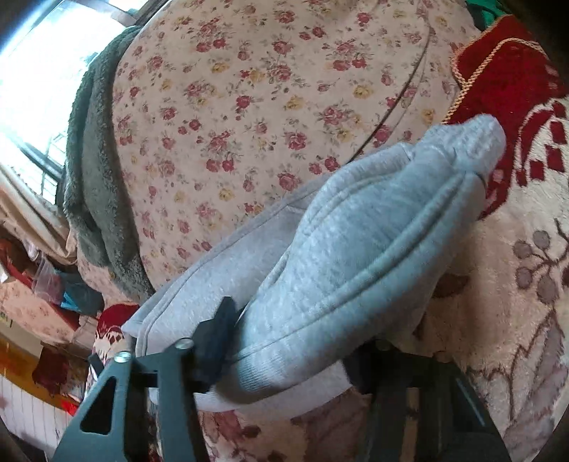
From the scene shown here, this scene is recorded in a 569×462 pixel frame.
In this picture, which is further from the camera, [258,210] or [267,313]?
[258,210]

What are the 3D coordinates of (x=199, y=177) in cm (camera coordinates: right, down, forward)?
(-14.0, -11.6, 34.6)

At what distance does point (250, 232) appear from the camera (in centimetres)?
24.4

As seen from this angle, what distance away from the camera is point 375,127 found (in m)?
0.242

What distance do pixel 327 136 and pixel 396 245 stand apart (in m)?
0.253

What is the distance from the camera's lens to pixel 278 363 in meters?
0.065

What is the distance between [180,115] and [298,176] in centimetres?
23.6

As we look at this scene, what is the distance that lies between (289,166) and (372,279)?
0.872ft

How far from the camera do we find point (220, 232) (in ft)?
1.227

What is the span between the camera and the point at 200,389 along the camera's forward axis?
0.201 feet

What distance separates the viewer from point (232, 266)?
0.215 metres

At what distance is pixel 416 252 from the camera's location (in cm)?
6.2

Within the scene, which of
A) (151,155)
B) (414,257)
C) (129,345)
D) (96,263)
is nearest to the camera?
(414,257)

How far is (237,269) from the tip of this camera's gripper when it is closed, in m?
0.092

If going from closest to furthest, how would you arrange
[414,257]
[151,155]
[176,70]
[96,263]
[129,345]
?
1. [414,257]
2. [176,70]
3. [129,345]
4. [151,155]
5. [96,263]

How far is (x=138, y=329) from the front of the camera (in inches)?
9.97

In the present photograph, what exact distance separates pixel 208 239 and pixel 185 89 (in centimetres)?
28.0

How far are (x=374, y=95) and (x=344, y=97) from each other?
0.043m

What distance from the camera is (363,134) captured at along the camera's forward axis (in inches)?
9.90

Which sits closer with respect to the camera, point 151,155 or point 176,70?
point 176,70

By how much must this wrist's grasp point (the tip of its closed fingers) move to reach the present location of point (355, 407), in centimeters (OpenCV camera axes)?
(6.1, 9.9, 0.9)

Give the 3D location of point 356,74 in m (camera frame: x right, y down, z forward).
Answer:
(0.105, -0.237, 0.223)

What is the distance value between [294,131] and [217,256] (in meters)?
0.199

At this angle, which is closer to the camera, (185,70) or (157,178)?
(185,70)

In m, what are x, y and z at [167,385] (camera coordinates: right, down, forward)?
(-0.035, 0.044, 0.051)

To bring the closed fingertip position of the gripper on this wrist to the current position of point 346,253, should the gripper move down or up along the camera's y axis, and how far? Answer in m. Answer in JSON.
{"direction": "up", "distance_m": 0.034}

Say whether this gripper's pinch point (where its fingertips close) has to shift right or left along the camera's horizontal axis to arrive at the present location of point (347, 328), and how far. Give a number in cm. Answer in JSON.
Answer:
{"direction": "right", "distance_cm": 1.9}
